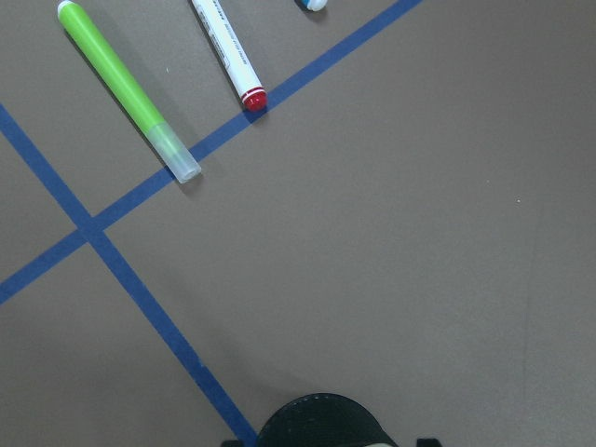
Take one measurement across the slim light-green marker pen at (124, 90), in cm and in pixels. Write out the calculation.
Physical span ≈ 1.4 cm
Edge pixels: (116, 97), (136, 82)
Apparent span = √((136 - 116)² + (97 - 82)²) = 25 px
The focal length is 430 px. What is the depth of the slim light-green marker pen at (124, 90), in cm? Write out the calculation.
Depth = focal length · physical span / apparent span = 430 · 1.4 / 25 = 24.1 cm
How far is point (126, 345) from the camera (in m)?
0.25
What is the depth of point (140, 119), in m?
0.26
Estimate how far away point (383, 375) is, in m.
0.26
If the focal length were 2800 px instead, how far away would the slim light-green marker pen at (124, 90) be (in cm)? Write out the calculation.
Depth = focal length · physical span / apparent span = 2800 · 1.4 / 25 = 156.8 cm
